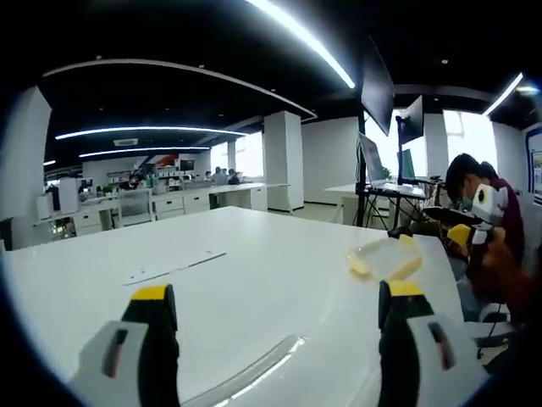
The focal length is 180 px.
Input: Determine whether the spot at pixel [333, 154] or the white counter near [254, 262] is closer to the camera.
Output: white counter near [254, 262]
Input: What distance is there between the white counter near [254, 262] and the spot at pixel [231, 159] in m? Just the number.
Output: 5.87
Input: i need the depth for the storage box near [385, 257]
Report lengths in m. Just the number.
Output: 0.38
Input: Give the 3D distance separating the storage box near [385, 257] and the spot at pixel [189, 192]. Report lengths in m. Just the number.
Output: 2.77
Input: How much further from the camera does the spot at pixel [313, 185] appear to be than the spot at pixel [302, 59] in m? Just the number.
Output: 3.02
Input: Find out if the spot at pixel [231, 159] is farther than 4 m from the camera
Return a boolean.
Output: True
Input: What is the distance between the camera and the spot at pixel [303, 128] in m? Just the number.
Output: 5.23
